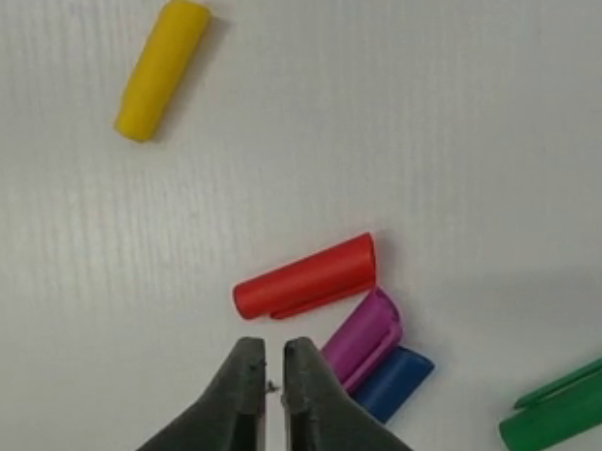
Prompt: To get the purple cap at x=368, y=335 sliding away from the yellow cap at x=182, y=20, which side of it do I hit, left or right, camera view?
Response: left

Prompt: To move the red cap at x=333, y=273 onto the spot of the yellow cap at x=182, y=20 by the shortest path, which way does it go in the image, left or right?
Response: left

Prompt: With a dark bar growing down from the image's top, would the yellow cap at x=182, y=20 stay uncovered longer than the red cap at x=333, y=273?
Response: no

